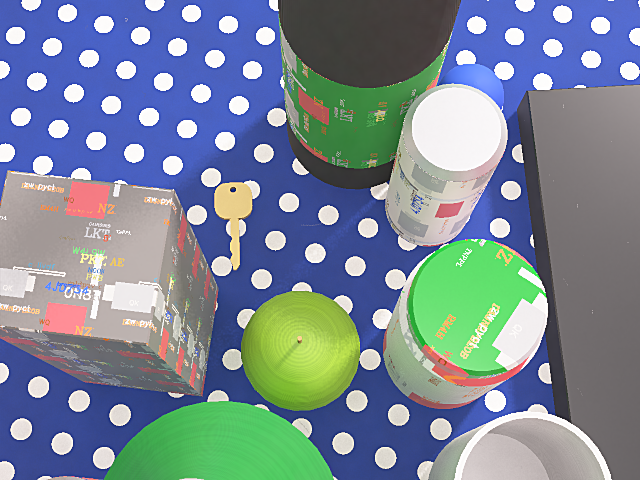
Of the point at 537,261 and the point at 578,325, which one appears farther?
the point at 537,261

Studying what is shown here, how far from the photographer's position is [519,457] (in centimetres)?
56.3

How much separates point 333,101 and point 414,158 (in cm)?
5.1

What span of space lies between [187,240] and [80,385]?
17.2 cm

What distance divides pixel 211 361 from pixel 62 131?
0.181 m

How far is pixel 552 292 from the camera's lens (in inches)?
22.18

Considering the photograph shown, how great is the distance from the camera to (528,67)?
2.081 feet

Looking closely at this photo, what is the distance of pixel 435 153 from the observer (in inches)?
18.71

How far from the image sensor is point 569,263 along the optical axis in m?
0.566

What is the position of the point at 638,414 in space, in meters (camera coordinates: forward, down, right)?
(0.543, 0.099, 0.181)

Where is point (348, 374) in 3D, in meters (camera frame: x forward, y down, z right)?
(0.534, 0.075, 0.016)

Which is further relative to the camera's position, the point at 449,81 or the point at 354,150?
the point at 449,81

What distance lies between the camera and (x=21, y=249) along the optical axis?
397mm

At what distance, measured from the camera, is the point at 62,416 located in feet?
1.876

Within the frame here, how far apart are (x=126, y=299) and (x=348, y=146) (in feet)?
0.629

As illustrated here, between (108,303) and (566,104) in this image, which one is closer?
(108,303)

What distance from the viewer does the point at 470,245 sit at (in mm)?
456

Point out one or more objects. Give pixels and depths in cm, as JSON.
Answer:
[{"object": "jar", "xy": [464, 323], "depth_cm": 44.6}, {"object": "can", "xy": [443, 162], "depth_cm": 47.4}]
